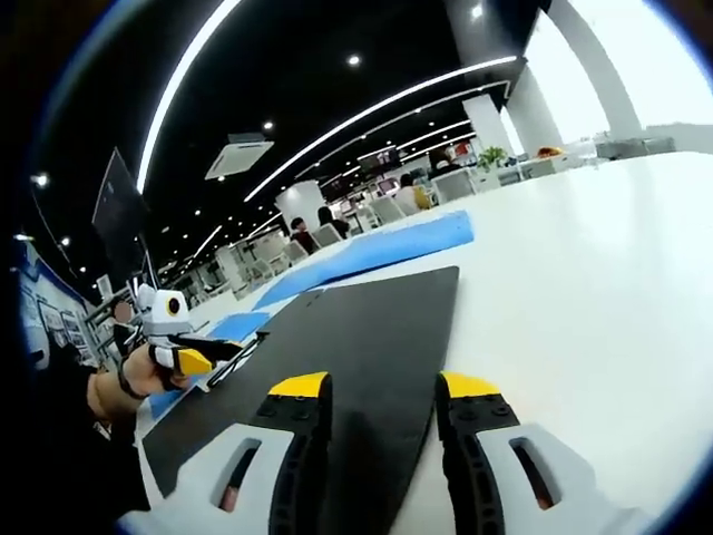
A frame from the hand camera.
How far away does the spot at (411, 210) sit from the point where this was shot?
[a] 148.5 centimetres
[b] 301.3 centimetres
b
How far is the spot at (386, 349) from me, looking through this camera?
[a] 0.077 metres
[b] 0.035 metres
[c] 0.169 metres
c
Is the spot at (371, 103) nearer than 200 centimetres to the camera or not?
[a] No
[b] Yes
a
